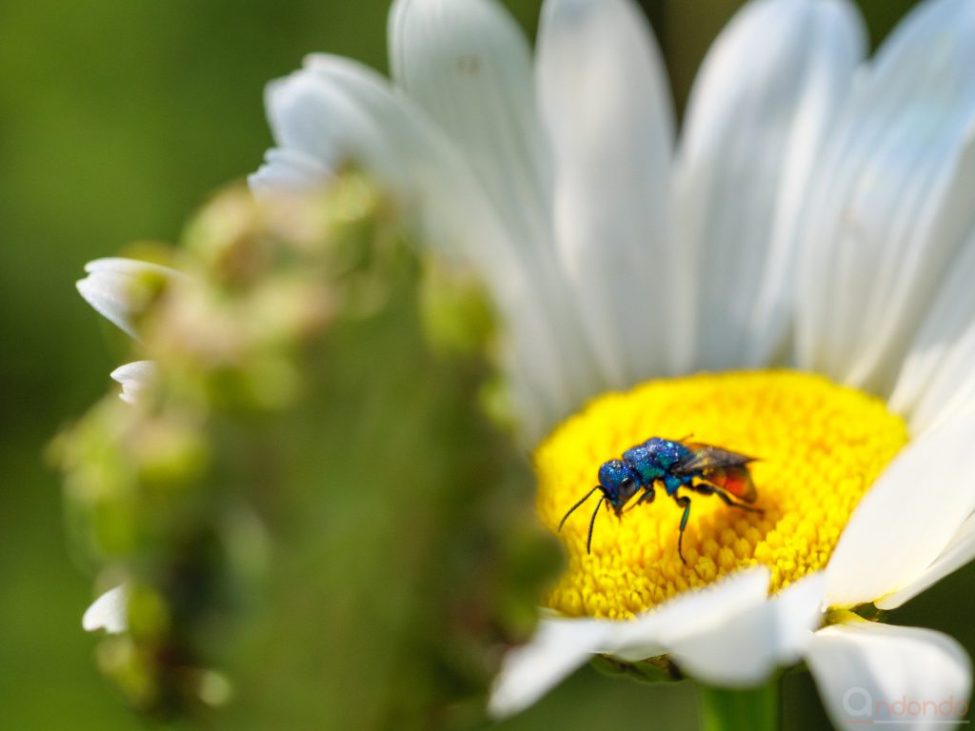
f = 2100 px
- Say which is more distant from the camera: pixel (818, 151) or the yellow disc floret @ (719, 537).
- Pixel (818, 151).
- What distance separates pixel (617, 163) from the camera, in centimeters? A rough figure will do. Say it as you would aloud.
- Ten centimetres.
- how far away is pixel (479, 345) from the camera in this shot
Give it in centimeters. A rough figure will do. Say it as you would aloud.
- Five centimetres.
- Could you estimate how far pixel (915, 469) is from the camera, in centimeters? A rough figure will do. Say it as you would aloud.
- Seven centimetres.
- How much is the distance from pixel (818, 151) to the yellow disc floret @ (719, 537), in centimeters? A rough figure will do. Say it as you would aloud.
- Three centimetres.
